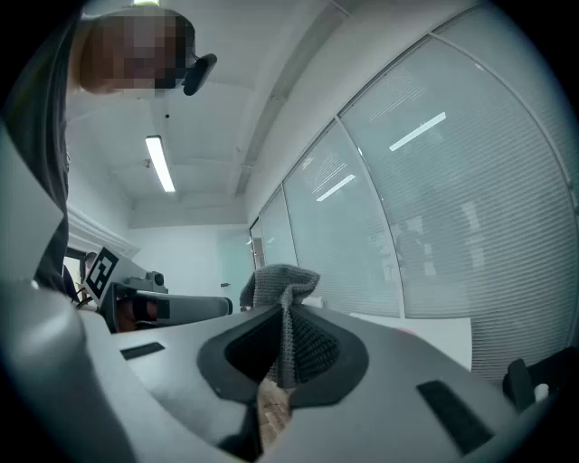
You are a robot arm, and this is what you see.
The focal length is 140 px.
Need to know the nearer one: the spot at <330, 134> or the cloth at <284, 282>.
the cloth at <284, 282>
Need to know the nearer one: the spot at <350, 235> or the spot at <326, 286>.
the spot at <350, 235>
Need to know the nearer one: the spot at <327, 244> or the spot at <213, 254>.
the spot at <327, 244>
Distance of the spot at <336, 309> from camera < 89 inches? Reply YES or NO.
YES
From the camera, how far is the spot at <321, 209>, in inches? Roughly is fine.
46 inches
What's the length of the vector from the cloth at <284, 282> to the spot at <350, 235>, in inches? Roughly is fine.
37 inches
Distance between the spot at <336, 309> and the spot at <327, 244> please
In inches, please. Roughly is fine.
22 inches
